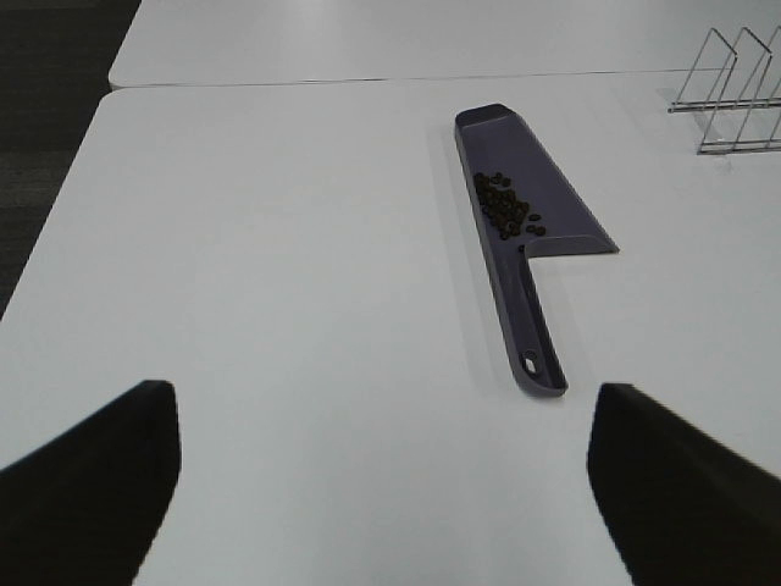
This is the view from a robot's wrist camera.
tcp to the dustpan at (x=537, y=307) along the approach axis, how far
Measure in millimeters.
292mm
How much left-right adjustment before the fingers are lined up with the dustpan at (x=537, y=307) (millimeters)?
112mm right
